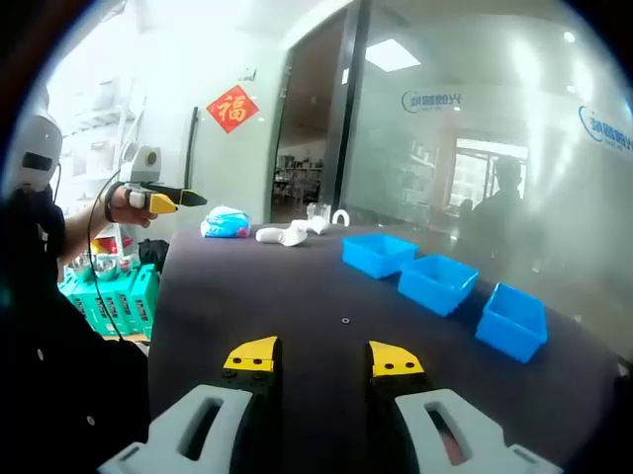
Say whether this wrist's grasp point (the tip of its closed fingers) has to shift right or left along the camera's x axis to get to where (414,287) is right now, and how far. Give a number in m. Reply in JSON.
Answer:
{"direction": "right", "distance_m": 0.139}

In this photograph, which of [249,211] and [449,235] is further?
[249,211]

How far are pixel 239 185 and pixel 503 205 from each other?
171.9 centimetres

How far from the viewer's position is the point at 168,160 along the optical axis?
1207 millimetres

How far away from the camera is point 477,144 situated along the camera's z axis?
1.451ft

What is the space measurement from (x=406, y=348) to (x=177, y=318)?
0.299 m

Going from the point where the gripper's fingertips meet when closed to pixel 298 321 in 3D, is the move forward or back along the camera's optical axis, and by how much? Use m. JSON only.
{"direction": "forward", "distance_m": 0.134}

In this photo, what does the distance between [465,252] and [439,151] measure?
0.324 metres

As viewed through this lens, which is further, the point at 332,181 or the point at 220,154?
the point at 220,154

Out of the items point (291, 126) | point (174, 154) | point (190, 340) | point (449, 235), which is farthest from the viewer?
point (291, 126)

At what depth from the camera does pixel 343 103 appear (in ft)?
2.657

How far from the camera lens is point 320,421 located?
129mm

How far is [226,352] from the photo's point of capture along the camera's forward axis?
185 millimetres

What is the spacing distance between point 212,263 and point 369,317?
1.038ft

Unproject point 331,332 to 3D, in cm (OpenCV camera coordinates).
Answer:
(0.5, 11.3, 24.9)

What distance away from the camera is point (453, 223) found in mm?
552

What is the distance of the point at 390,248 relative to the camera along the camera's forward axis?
21.63 inches

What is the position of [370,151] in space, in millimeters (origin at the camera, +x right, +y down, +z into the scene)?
(174, -378, 791)

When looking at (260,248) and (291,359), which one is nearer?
(291,359)

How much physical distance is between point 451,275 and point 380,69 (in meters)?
0.868

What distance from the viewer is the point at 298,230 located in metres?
0.547

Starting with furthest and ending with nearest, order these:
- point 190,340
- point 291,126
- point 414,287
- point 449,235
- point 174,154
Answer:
point 291,126 > point 174,154 > point 449,235 > point 414,287 > point 190,340

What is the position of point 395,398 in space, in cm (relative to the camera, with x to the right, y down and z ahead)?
(2.4, 5.5, 5.6)

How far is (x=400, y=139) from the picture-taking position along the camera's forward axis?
2.187 feet

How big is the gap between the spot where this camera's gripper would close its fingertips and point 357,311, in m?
0.183

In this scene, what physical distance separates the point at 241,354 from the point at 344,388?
0.454 feet

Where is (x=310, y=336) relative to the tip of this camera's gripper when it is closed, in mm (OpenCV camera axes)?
(-33, 58, 109)
